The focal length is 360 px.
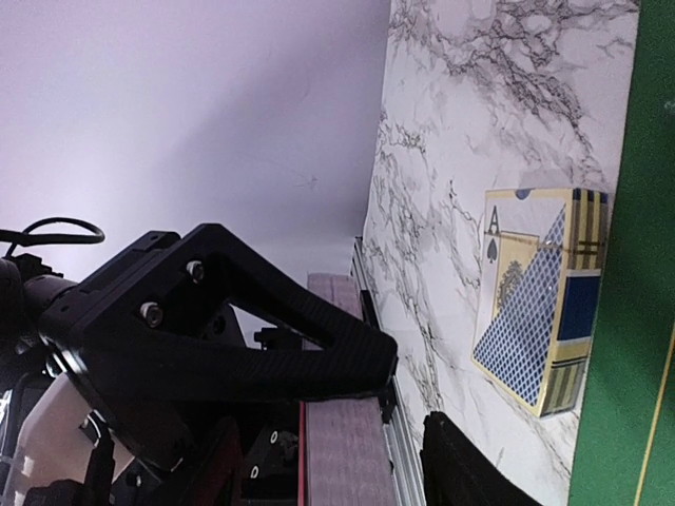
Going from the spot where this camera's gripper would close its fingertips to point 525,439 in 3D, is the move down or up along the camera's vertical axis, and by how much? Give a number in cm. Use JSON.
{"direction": "down", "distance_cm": 4.3}

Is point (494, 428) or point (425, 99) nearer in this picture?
point (494, 428)

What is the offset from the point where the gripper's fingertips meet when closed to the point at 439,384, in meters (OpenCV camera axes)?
(0.085, 0.052, 0.167)

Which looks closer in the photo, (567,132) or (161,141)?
(567,132)

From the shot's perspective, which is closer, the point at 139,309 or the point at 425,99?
the point at 139,309

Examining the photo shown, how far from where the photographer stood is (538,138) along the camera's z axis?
0.150 metres

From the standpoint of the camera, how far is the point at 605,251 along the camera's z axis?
0.109 metres

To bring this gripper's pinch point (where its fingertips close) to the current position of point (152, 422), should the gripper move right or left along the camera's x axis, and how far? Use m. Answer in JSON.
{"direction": "left", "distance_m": 0.056}

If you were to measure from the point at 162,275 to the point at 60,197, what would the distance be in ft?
2.057

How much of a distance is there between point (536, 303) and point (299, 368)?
0.100m

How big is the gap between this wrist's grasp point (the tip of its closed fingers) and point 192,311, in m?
0.055

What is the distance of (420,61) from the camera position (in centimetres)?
30.3

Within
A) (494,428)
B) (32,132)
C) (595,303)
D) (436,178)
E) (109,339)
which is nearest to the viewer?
(109,339)

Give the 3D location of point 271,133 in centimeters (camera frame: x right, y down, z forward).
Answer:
(-8.4, -17.2, 50.9)

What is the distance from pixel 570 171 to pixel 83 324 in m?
0.183

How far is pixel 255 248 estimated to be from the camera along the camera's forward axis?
637 mm

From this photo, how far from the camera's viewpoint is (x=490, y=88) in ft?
0.619

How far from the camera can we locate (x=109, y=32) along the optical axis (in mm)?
384

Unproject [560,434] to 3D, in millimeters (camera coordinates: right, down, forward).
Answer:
(102, 81, 123)

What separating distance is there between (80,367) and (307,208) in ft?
1.723

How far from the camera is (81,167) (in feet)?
1.660

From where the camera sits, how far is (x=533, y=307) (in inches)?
5.07

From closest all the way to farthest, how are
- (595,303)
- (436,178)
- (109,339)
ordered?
1. (109,339)
2. (595,303)
3. (436,178)

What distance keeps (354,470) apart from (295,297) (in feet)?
0.171

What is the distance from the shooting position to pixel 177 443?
0.105m

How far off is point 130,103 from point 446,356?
52.7 centimetres

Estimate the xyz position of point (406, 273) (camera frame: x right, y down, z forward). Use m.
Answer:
(0.077, 0.023, 0.357)
